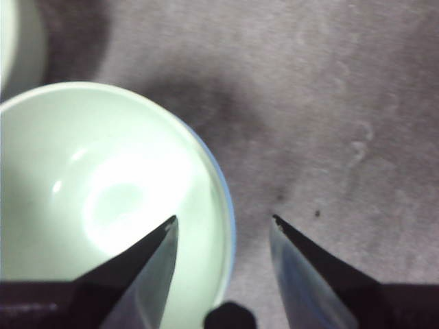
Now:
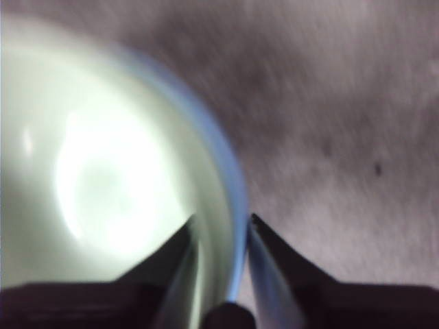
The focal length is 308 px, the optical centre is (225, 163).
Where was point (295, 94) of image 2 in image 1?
[259, 150]
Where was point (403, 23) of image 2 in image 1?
[338, 110]
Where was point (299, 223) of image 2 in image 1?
[254, 254]
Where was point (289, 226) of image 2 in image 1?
[246, 256]
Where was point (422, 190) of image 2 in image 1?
[348, 232]
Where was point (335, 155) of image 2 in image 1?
[286, 200]
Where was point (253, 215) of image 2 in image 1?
on the gripper
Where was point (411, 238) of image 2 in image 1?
hidden
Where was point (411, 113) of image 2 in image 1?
[341, 173]
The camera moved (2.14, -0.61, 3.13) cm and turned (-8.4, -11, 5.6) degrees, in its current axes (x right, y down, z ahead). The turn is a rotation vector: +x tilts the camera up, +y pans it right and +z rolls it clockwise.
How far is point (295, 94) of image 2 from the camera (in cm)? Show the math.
Match in image 1: (259, 150)
Lens distortion: small
Without the rotation = (259, 150) rotated by (8.4, 11, -5.6) degrees = (318, 96)
Disparity in x = 318 - 295 = 23 px
Pixels from centre = 318 - 225 = 93 px
Depth = (focal length · move right - pixels from centre · move ahead) / disparity = (308 · 2.14 - 93 · 3.13) / 23 = (659.12 - 291.09) / 23 = 368.03 / 23 = 16.0 cm
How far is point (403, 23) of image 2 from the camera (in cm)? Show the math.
Match in image 1: (338, 110)
Lens distortion: small
Without the rotation = (338, 110) rotated by (8.4, 11, -5.6) degrees = (409, 38)
Disparity in y = 38 - 23 = 15 px
Pixels from centre = 38 - 163 = -125 px
Depth = (focal length · move down - pixels from centre · move ahead) / disparity = (308 · (-0.61) - (-125) · 3.13) / 15 = (-187.88 - (-391.25)) / 15 = 203.37 / 15 = 13.6 cm
